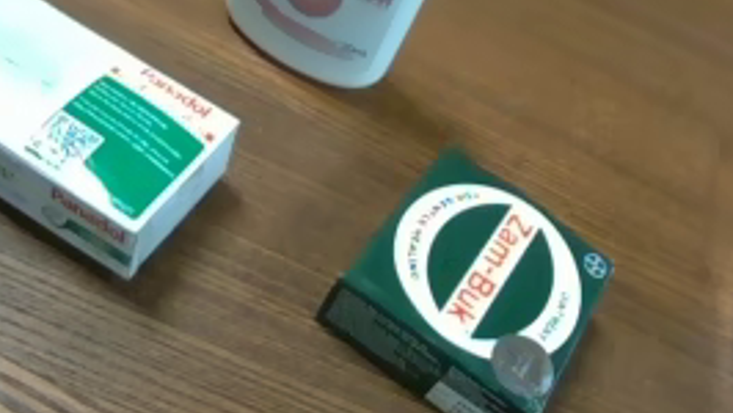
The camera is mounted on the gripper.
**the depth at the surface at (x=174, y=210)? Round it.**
approx. 9 in

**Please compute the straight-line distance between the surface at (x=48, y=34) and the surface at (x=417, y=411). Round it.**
approx. 6 in

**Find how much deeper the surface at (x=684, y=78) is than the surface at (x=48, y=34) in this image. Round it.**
approx. 6 in

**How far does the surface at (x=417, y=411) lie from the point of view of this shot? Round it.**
approx. 10 in

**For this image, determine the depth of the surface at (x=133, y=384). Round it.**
approx. 9 in

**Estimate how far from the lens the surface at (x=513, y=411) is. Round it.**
approx. 9 in

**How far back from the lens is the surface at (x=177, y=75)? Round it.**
approx. 11 in

